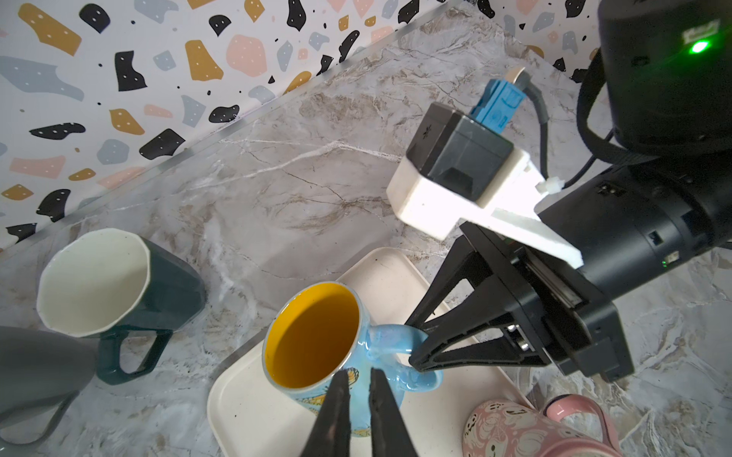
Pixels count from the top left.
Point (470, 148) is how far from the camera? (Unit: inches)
~3.9 in
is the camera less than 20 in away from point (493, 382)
yes
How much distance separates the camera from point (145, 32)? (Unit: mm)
~291 mm
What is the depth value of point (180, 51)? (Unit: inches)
~12.7 in
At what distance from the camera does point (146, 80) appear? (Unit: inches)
~12.6 in
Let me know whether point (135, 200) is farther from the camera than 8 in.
yes
